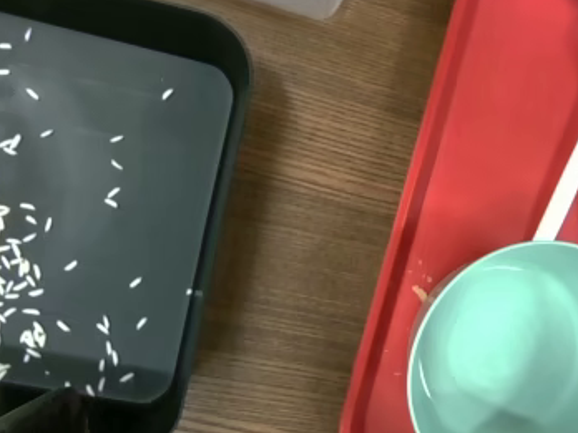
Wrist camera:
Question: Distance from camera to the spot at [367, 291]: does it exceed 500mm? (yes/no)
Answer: No.

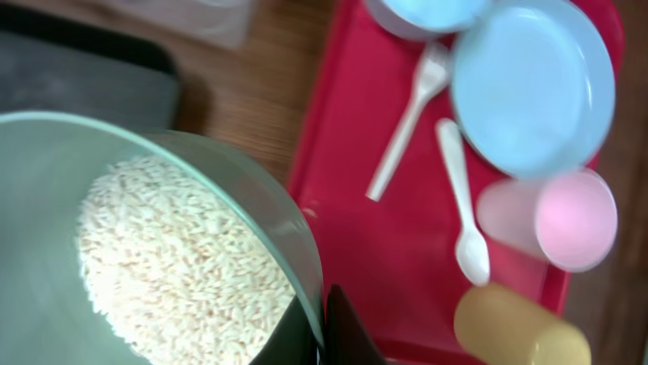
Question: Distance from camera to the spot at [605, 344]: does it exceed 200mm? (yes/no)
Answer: Yes.

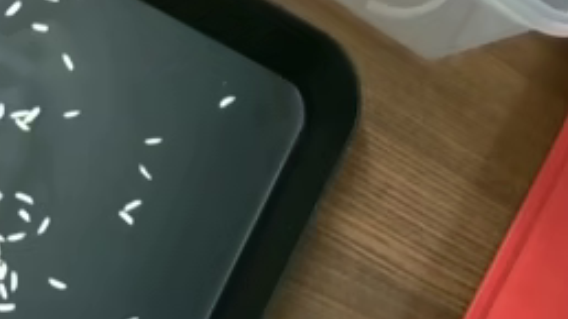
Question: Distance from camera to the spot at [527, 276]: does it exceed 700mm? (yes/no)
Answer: No.

